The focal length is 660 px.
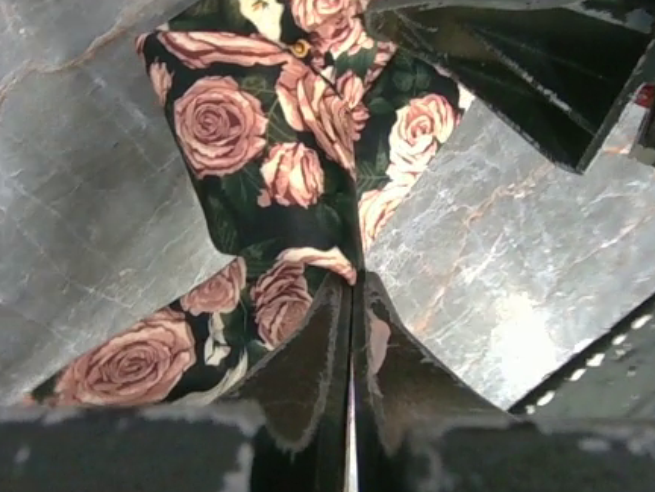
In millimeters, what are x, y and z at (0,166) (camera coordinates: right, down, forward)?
(-88, -22, 179)

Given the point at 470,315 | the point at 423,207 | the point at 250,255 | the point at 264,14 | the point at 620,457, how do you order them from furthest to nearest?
the point at 470,315 > the point at 423,207 > the point at 264,14 > the point at 250,255 > the point at 620,457

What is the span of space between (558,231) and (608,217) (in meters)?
0.031

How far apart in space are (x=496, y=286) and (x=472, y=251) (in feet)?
0.070

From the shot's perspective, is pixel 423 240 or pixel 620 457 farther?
pixel 423 240

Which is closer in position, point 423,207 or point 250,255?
point 250,255

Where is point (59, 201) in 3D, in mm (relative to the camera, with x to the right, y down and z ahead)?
(-75, -13, 188)

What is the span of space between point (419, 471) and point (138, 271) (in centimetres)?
18.0

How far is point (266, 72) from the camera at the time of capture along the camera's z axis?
0.178 meters

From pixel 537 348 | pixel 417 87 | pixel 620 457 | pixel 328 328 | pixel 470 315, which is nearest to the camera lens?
pixel 620 457

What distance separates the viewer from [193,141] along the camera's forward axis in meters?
0.171

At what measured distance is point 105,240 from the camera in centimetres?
19.6

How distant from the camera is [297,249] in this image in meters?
0.161

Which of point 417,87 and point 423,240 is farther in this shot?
point 423,240

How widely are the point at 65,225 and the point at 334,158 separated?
0.262ft

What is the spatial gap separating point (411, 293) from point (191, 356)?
0.113 m

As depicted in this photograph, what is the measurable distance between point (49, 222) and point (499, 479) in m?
0.179

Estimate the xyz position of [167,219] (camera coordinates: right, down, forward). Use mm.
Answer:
(-48, -8, 202)

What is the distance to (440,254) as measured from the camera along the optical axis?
253mm

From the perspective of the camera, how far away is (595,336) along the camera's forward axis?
0.305 m

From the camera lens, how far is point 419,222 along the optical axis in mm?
244

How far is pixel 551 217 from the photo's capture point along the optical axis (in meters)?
0.275

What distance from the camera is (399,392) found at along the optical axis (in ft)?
0.265
